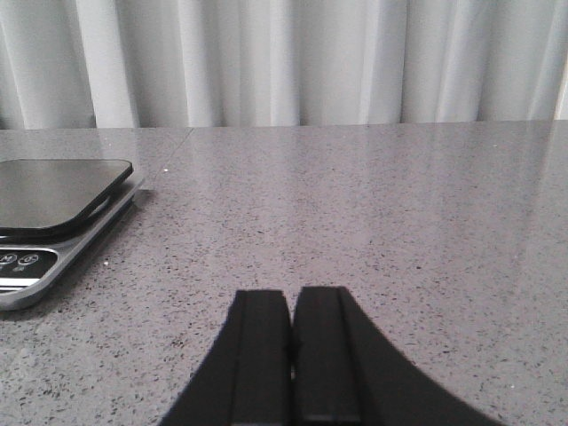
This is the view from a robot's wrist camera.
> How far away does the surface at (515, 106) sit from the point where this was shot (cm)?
Roughly 69.7 cm.
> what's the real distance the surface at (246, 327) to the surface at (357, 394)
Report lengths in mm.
Roughly 27 mm.
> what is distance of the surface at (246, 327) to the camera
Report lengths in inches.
Roughly 3.6 in.
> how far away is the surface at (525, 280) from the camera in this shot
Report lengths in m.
Roughly 0.292 m.
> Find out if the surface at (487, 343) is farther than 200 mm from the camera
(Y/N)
Y.
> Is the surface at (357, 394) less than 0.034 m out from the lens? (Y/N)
N.
